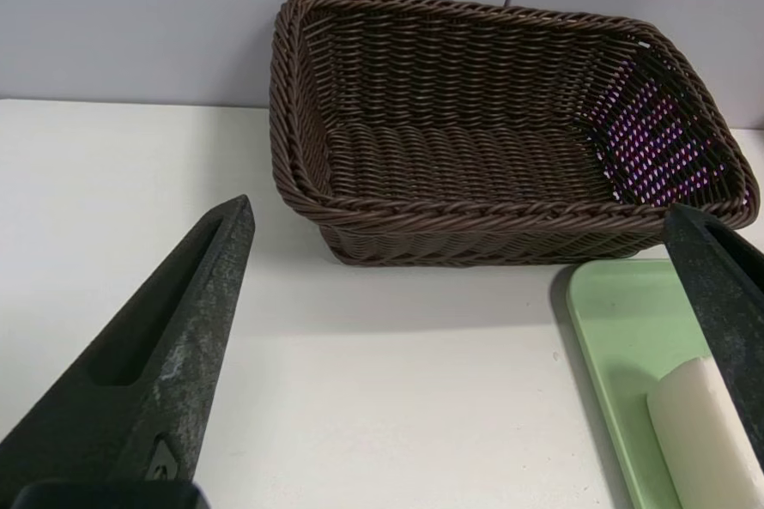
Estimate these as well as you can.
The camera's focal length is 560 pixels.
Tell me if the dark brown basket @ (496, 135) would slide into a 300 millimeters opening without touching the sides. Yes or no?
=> yes
